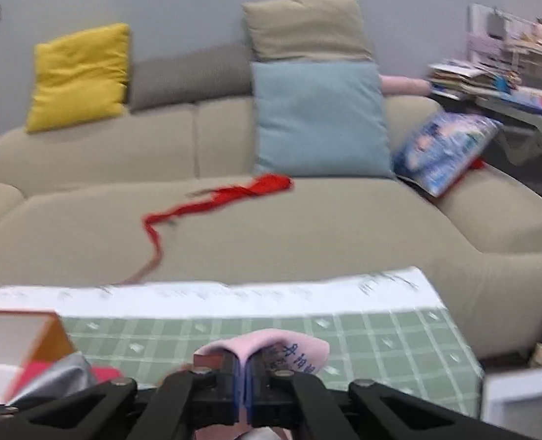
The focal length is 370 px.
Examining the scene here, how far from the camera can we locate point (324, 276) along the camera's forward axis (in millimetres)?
661

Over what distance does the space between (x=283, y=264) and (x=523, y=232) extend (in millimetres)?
585

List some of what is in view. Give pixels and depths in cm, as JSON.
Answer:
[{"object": "green checked tablecloth", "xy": [373, 334], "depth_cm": 50.8}, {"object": "soft pink cloth", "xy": [264, 349], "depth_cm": 12.8}]

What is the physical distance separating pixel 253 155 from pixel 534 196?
89.0cm

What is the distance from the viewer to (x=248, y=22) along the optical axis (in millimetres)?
1232

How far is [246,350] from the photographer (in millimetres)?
125

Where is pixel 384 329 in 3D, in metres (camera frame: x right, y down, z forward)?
(0.172, 0.159, 0.516)

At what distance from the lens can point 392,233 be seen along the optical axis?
800 mm

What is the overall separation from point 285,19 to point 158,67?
0.49 meters

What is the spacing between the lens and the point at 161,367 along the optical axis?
17.82 inches

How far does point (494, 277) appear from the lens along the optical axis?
688 millimetres

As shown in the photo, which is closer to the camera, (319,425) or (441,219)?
(319,425)

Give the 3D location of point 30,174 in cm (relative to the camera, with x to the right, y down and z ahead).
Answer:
(-93.9, -21.0, 122.3)

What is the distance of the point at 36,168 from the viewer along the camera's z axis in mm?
1221

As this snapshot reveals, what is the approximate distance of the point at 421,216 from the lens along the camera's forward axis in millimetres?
878

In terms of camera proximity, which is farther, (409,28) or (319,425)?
(409,28)

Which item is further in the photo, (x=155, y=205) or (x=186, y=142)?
(x=186, y=142)

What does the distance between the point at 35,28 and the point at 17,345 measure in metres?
1.45
